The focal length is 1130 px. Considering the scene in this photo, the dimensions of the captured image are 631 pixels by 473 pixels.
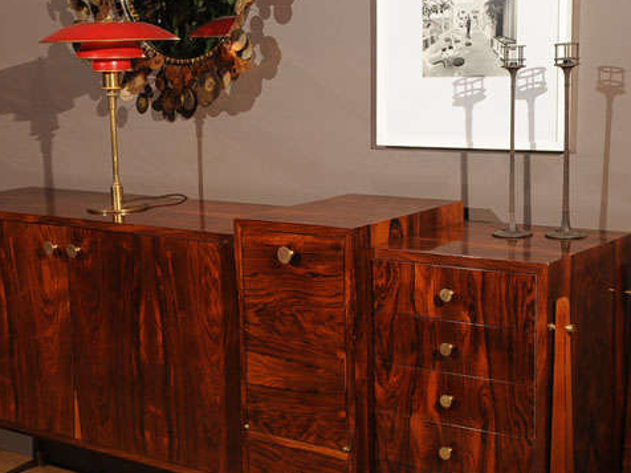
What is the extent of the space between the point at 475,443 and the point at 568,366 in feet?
1.19

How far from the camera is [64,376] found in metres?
3.96

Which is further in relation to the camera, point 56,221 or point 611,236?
point 56,221

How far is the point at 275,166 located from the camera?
4057 mm

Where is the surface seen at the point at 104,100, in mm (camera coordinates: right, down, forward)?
(-843, -544, 4474)

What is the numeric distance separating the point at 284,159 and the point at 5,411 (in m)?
1.42

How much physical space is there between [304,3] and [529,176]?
1.00 meters

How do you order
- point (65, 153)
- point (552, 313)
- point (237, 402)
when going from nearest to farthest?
1. point (552, 313)
2. point (237, 402)
3. point (65, 153)

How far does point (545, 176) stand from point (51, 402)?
6.26 feet

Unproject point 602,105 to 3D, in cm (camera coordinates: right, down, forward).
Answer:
(83, -38, 338)

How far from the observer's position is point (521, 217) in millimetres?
3555

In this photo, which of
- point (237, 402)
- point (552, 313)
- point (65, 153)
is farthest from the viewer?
point (65, 153)

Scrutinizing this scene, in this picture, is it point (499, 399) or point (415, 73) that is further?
point (415, 73)

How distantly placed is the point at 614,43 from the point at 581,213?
51cm

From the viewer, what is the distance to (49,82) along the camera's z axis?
15.2ft

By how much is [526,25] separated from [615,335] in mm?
958

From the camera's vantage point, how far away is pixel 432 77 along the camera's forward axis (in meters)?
3.66

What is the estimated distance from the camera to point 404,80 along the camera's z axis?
146 inches

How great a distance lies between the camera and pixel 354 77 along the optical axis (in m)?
3.83

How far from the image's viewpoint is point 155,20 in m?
4.20

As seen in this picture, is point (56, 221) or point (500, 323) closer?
point (500, 323)

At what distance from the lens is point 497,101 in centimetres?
356

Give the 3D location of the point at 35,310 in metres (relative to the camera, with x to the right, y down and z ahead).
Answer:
(-1.00, 0.27, 3.98)
